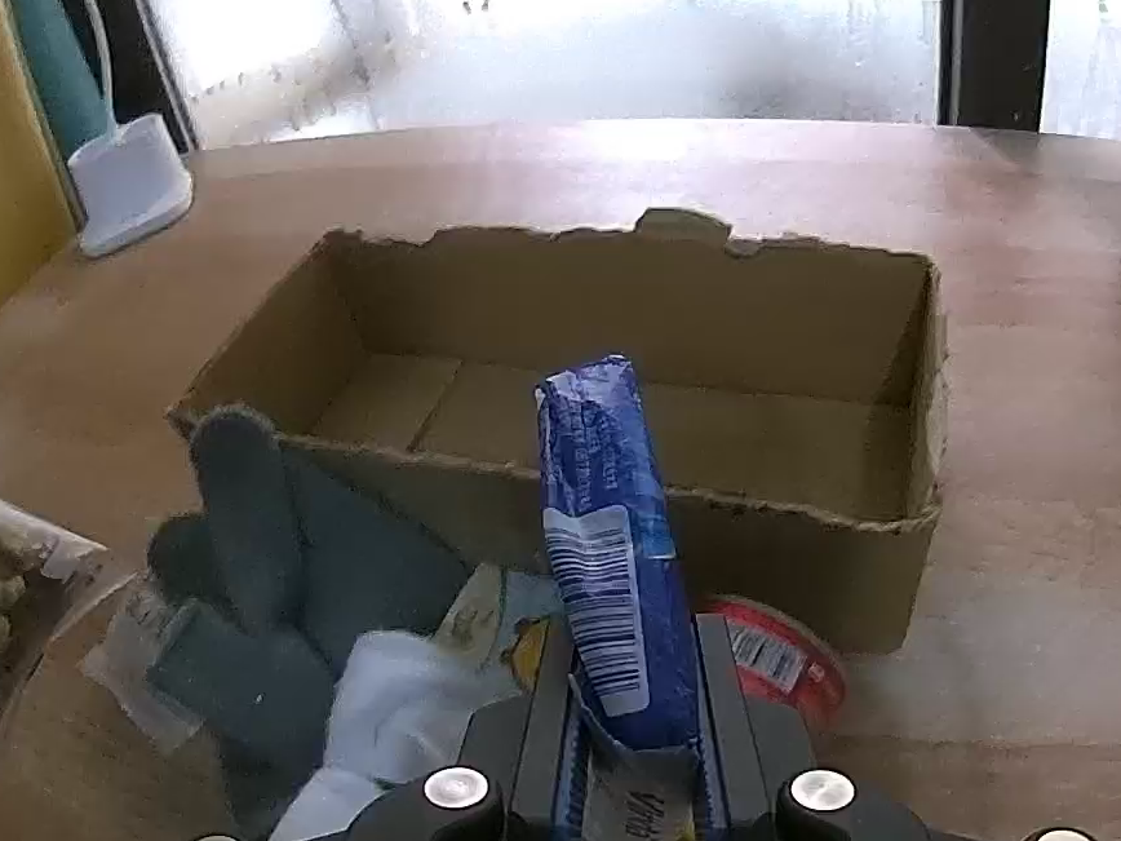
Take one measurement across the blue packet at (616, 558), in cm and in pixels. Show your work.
True span ≈ 1.7 cm
Edges: (553, 572), (673, 546)
Span in pixels = √((673 − 553)² + (572 − 546)²) = 123 px
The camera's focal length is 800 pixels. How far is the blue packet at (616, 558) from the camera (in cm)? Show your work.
Distance = focal length × true span ÷ span in pixels = 800 × 1.7 ÷ 123 = 11.1 cm
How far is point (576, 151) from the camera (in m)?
0.531
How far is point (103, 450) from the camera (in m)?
0.356
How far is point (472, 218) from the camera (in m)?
0.475
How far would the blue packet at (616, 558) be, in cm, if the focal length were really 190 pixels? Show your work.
Distance = focal length × true span ÷ span in pixels = 190 × 1.7 ÷ 123 = 2.6 cm
